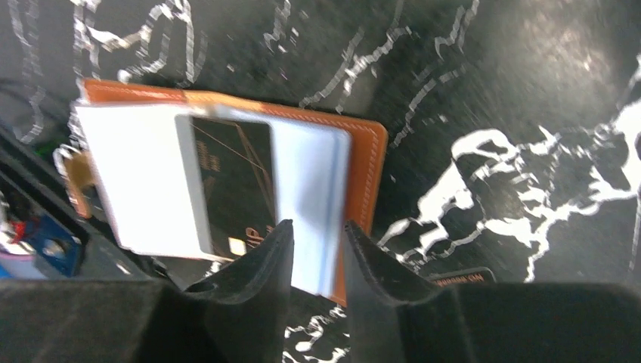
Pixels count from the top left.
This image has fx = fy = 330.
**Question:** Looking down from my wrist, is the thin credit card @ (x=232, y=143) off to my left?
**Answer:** yep

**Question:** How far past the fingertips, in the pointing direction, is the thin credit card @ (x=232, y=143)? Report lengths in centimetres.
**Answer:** 3.6 centimetres

